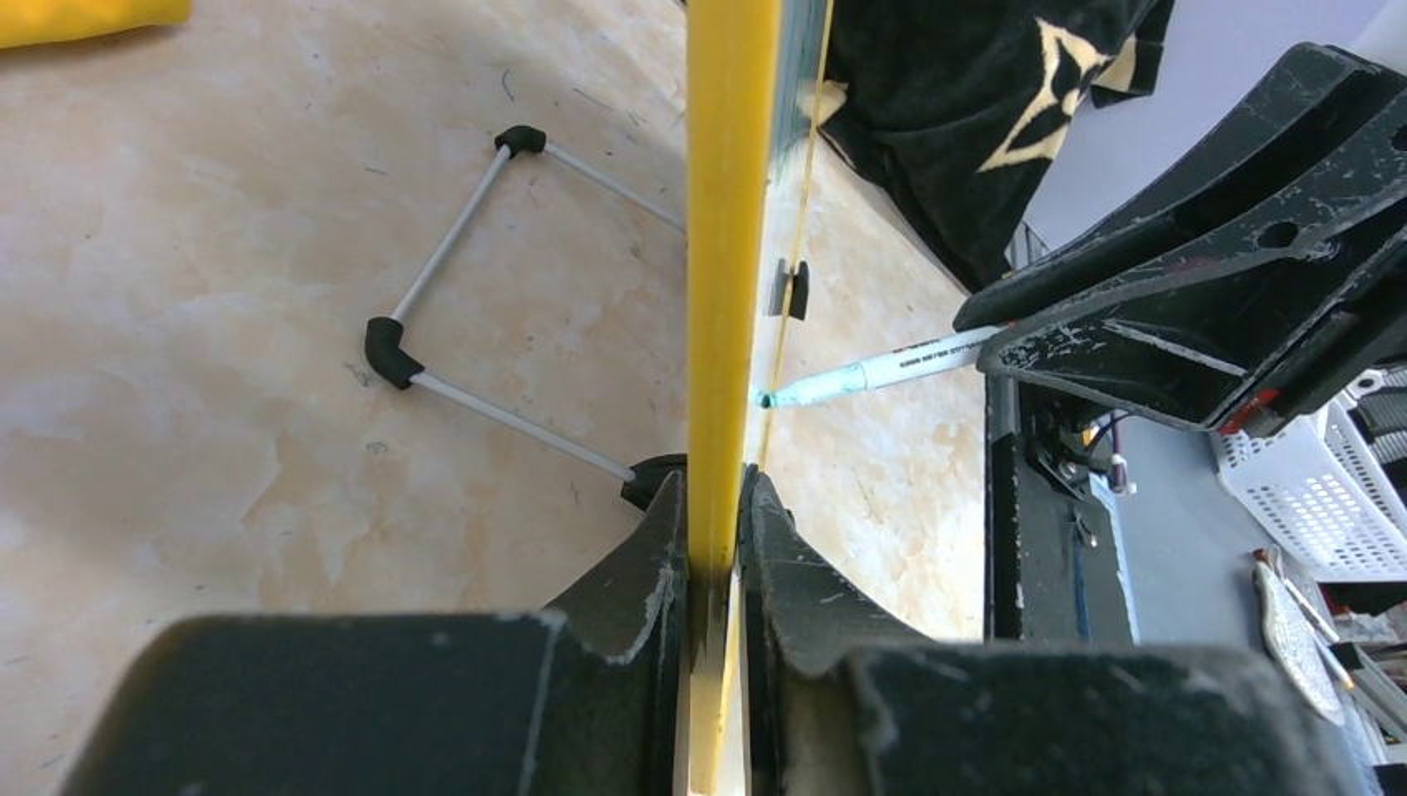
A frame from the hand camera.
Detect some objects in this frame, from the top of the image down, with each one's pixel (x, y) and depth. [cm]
- black cloth: [959, 111]; 53.1 cm
- white plastic basket: [1314, 486]; 79.9 cm

